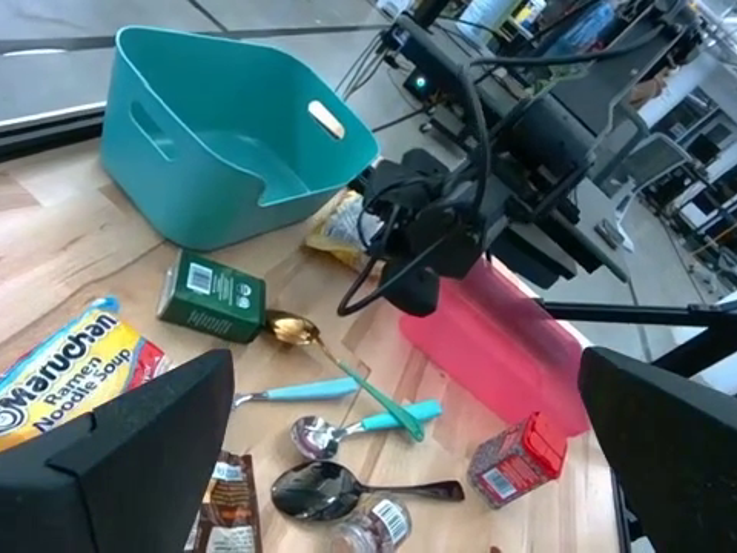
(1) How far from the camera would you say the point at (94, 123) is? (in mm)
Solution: I'd say 472 mm.
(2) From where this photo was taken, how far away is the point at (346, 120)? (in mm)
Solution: 613 mm, roughly.
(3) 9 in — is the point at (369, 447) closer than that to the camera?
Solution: No
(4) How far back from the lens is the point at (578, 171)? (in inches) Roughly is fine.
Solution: The depth is 16 in.
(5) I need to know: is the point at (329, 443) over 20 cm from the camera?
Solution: Yes
